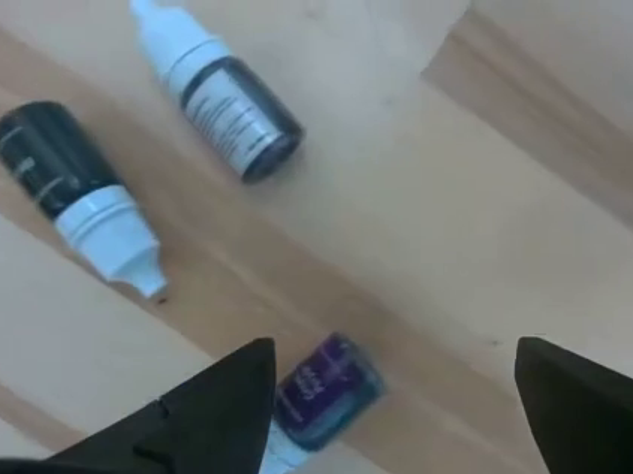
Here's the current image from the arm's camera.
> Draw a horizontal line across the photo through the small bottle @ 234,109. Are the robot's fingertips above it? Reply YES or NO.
NO
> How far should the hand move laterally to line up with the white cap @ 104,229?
7 centimeters to the left
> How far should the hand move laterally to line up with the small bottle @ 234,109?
4 centimeters to the left
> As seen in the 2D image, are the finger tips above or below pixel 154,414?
above
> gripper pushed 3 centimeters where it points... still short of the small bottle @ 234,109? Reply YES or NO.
NO
